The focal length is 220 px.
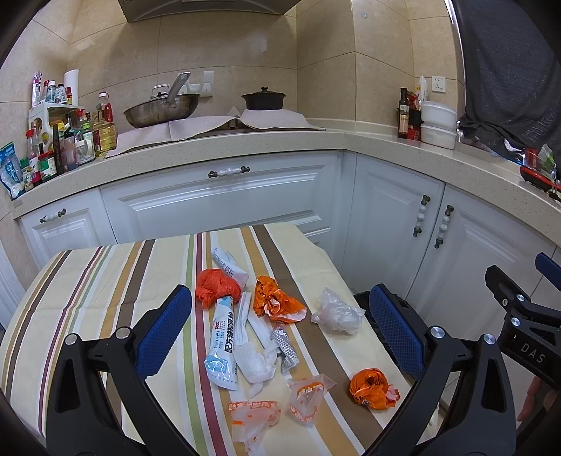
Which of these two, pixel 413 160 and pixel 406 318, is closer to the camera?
pixel 406 318

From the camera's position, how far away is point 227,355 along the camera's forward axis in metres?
0.218

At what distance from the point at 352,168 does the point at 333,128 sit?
0.962 feet

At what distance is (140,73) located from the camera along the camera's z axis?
2.285ft

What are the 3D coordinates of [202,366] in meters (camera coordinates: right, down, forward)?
(-0.099, 0.174, 0.218)

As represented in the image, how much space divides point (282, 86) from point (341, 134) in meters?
0.644

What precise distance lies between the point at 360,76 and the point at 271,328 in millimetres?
923

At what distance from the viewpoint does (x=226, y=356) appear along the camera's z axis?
0.706 ft

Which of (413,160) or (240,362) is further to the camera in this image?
(413,160)

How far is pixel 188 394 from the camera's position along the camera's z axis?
17.8 centimetres

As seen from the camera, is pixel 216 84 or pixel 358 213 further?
pixel 216 84

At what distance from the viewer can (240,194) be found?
2.101 feet

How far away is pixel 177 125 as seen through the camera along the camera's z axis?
580 mm

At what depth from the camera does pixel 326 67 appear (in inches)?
31.93

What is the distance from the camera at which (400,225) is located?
22.63 inches

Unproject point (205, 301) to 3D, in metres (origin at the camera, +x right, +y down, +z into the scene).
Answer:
(-0.112, 0.111, 0.293)

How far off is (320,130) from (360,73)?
0.353 metres
